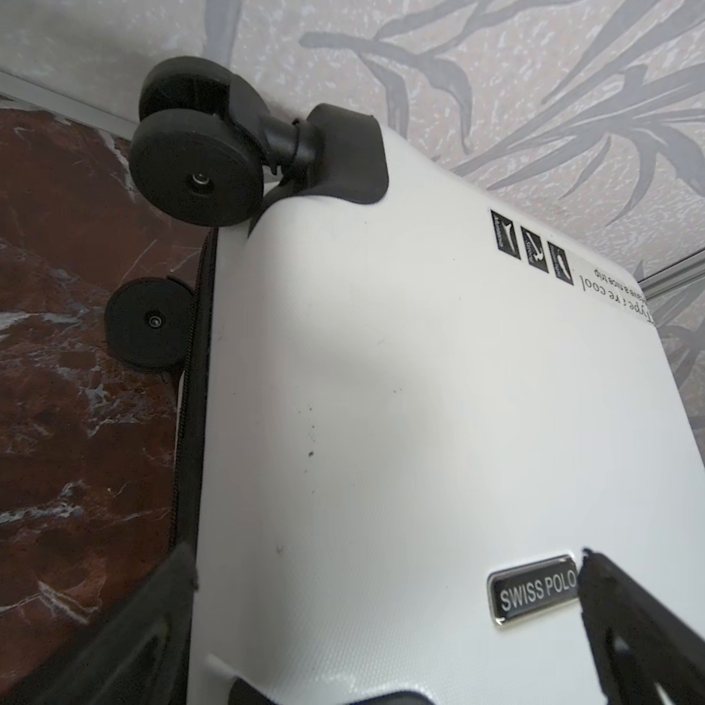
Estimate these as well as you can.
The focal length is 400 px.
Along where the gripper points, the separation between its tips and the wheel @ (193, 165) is 0.117 meters.
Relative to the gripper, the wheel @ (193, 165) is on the left.
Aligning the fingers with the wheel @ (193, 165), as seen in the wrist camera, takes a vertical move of 0.079 meters up.
